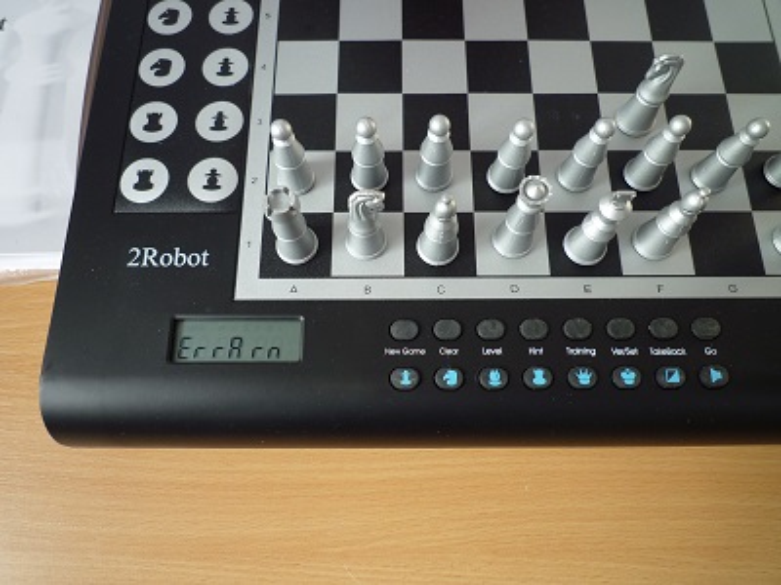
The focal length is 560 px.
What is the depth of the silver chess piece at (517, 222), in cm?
20.2
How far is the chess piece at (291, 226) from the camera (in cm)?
20.3
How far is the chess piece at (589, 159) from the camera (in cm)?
21.3
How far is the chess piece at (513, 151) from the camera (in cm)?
21.3
